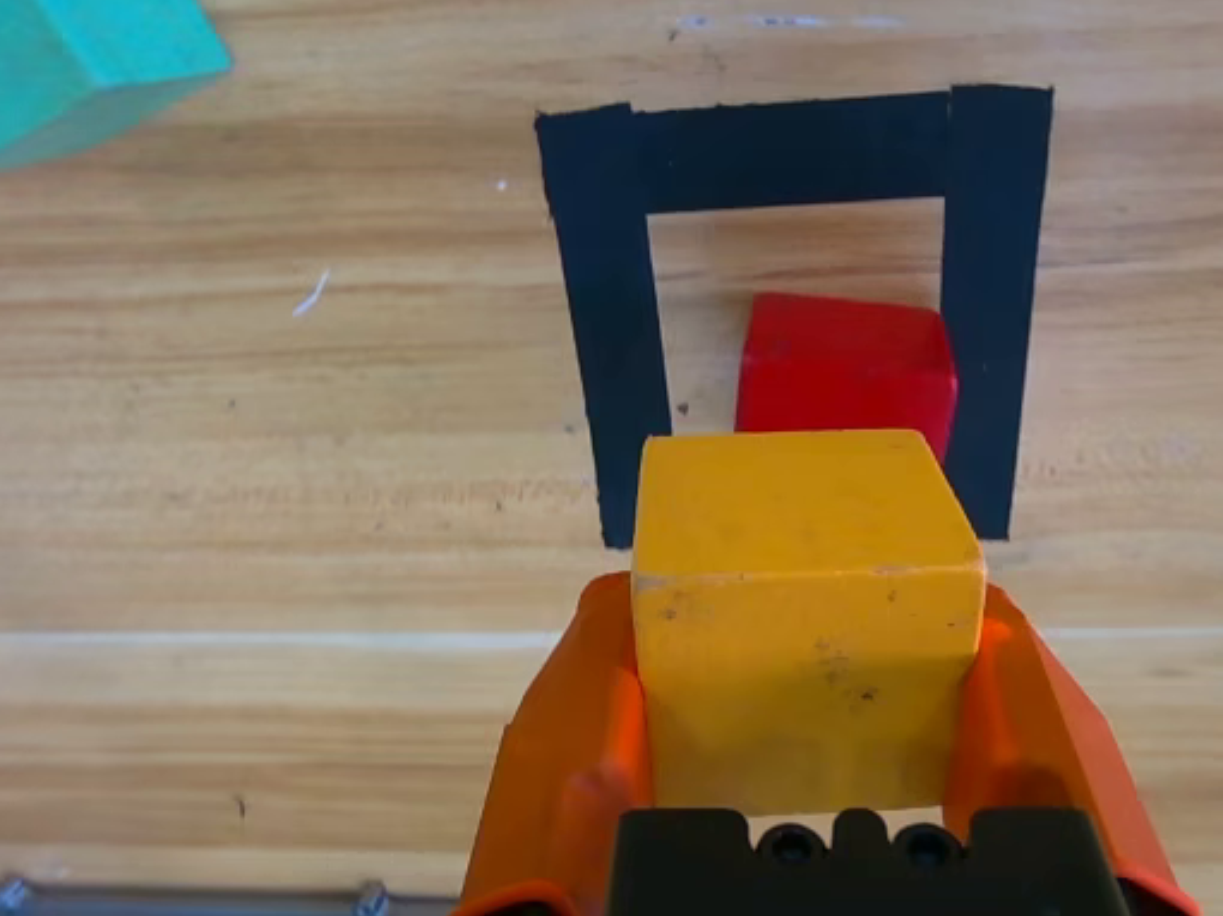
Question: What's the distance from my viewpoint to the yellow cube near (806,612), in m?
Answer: Roughly 0.119m.

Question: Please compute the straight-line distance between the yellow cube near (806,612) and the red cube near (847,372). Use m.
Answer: Straight line: 0.067m.

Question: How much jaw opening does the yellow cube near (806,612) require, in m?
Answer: Somewhere near 0.045m.

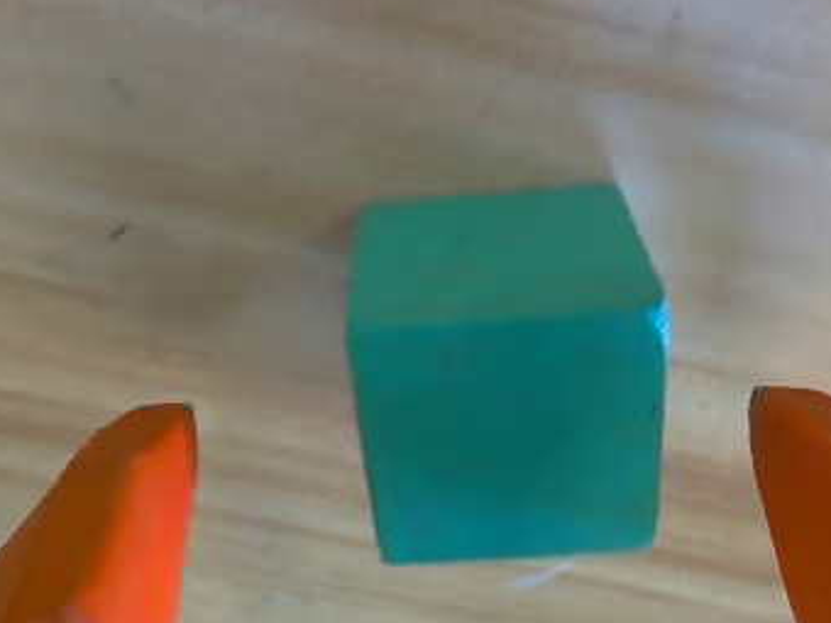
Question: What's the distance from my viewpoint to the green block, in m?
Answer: Roughly 0.121m.

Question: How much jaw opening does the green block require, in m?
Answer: Somewhere near 0.039m.

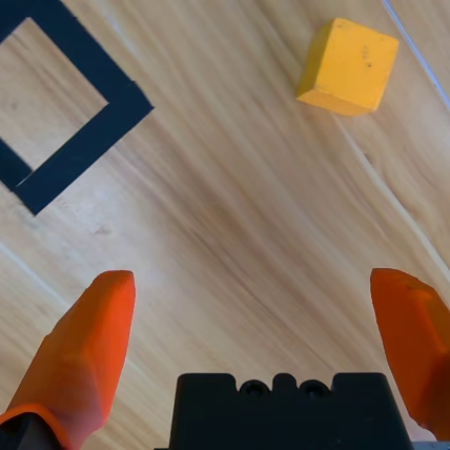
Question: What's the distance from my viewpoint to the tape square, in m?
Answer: Roughly 0.255m.

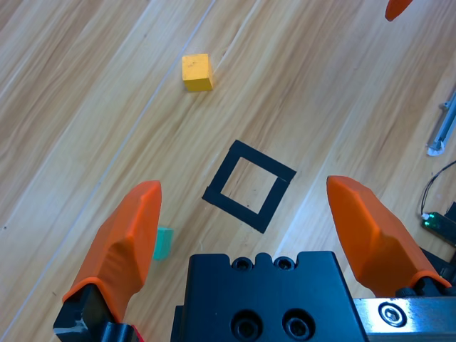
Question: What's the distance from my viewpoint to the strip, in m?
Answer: Roughly 0.389m.

